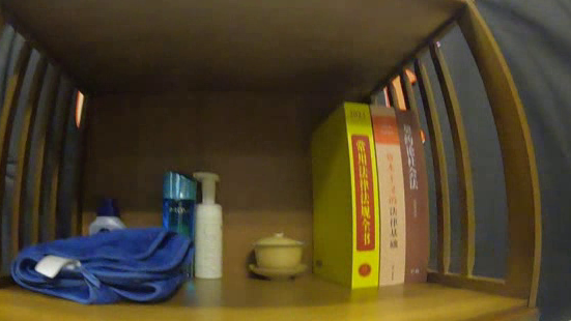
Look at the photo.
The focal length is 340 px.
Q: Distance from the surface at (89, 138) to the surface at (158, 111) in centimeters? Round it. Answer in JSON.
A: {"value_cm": 15}
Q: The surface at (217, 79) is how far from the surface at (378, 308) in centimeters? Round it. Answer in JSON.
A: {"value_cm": 50}
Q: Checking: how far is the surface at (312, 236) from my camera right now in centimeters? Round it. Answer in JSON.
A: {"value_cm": 58}
